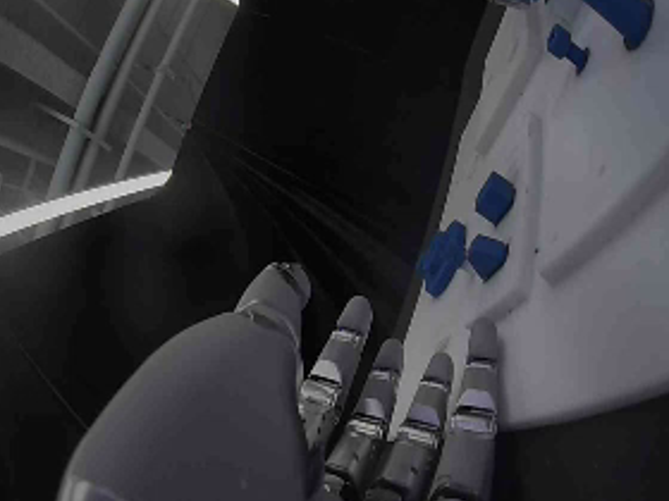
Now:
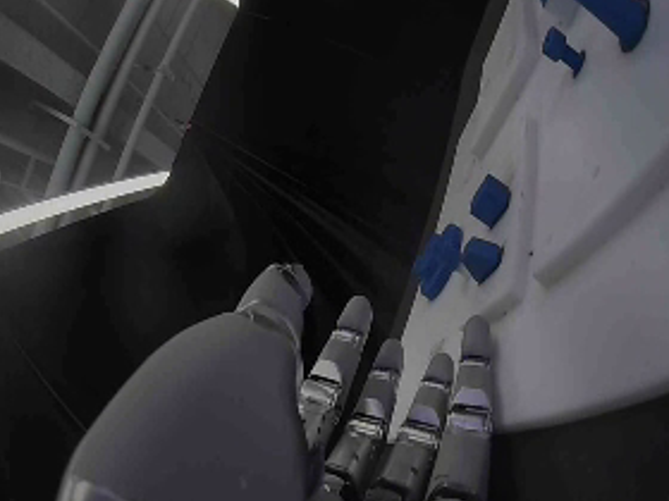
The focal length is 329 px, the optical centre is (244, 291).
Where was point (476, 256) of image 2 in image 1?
[481, 253]
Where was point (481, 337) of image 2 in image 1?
[488, 339]
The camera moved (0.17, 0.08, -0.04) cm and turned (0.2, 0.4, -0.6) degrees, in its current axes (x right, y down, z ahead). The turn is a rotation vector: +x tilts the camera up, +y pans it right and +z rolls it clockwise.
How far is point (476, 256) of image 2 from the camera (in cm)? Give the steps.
In image 1: (481, 253)
Lens distortion: too large to triangulate
Depth: about 12.2 cm
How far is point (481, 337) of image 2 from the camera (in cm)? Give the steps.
In image 1: (488, 339)
Lens distortion: too large to triangulate
Depth: about 10.6 cm
